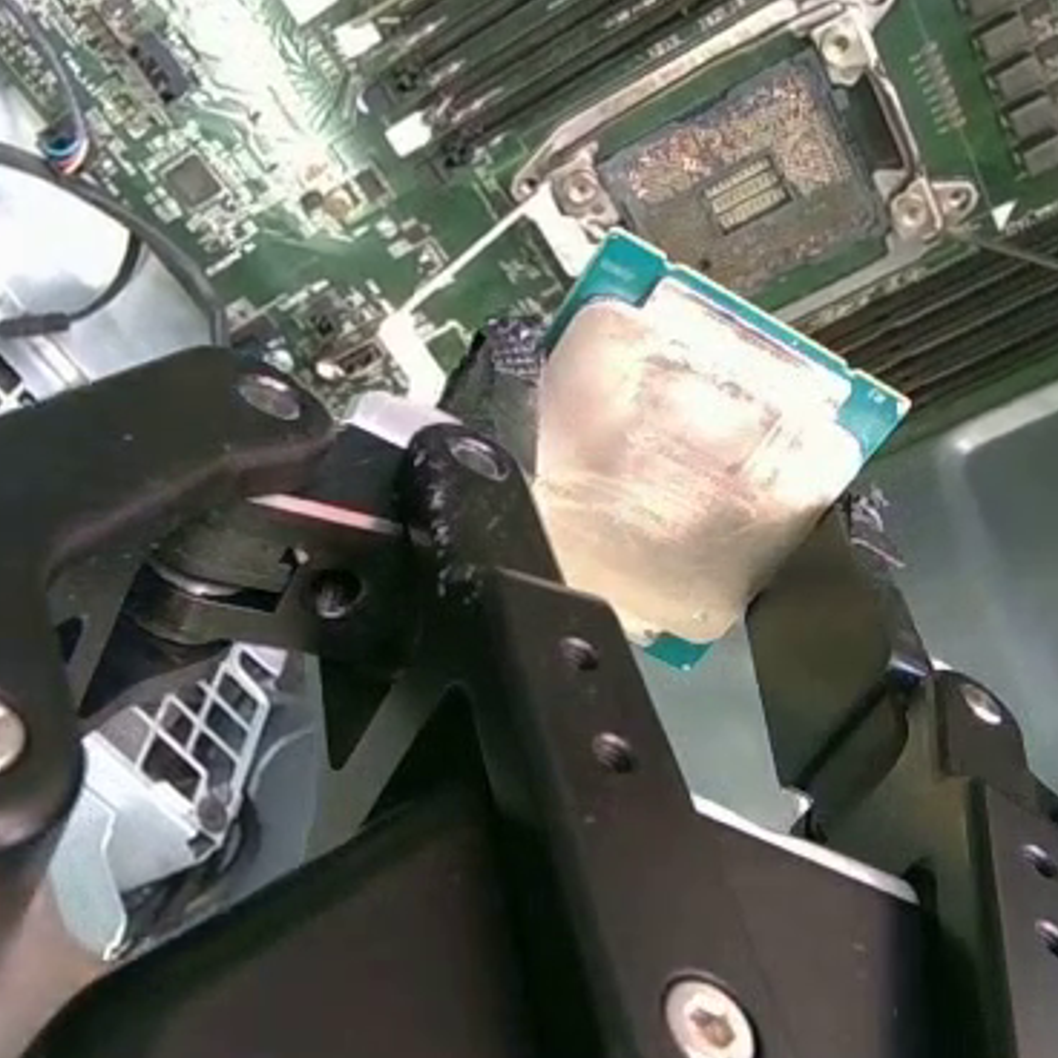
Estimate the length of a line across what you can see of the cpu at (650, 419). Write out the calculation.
True size ≈ 4.3 cm
Opposite edges: (546, 332), (797, 543)
Size in the image = √((797 − 546)² + (543 − 332)²) = 328 px
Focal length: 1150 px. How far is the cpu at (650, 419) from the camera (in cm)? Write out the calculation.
Depth = focal length × true size / size in the image = 1150 × 4.3 / 328 = 15.1 cm
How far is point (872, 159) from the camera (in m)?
0.282
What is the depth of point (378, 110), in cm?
26.3
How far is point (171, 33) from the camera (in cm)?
26.9
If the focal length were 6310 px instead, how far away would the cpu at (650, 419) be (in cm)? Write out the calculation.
Depth = focal length × true size / size in the image = 6310 × 4.3 / 328 = 82.7 cm
